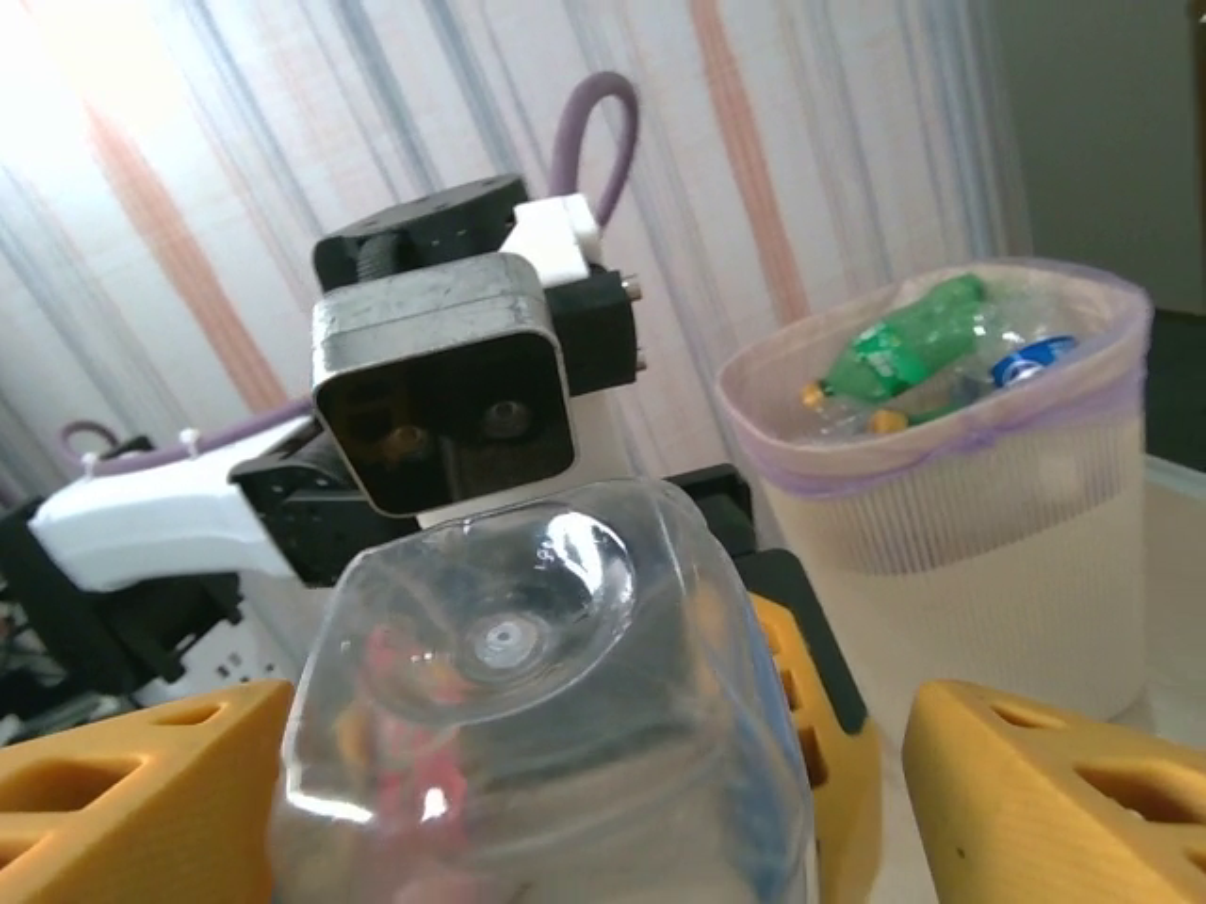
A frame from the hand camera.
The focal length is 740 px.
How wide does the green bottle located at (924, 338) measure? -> 0.058m
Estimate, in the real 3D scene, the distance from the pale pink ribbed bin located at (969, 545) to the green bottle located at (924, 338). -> 0.201m
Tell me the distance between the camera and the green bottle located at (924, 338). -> 0.578m
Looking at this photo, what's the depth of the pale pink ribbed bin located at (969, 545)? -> 0.441m
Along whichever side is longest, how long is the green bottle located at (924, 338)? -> 0.154m
